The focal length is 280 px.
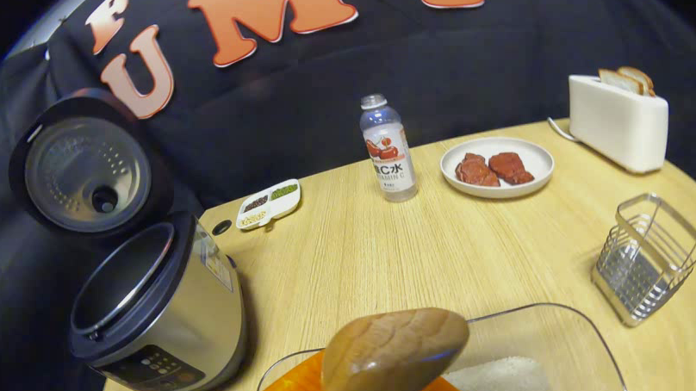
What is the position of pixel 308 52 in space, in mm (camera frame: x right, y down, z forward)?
(-92, -380, 562)

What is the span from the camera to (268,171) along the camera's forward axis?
75.9 centimetres

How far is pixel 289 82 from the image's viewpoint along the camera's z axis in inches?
23.90

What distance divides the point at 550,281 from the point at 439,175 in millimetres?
317

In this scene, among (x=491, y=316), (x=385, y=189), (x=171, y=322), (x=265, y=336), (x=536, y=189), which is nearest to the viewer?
(x=171, y=322)

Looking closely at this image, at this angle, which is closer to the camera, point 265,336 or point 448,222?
point 265,336

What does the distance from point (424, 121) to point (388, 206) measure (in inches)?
12.46

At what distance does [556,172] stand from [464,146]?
0.645 ft

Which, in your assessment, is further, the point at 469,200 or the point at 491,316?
the point at 469,200

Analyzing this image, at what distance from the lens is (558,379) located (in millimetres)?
126

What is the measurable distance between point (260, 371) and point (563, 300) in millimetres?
341

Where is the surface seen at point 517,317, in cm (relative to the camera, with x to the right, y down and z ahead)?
(16.4, 12.9, 20.5)

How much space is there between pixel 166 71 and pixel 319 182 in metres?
0.564

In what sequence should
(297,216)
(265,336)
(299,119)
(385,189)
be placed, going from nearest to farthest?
(265,336), (385,189), (297,216), (299,119)

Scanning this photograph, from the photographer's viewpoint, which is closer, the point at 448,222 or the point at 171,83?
the point at 448,222

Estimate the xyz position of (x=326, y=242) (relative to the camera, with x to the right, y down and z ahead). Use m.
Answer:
(-0.035, 0.085, 0.434)

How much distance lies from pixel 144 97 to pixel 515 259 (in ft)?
3.124

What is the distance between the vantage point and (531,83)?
548 millimetres

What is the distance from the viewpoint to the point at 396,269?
12.94 inches

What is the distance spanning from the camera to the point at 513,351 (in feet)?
0.568

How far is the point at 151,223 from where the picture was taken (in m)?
0.321

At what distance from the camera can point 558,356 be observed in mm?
147

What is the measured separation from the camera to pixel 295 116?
2.168 ft
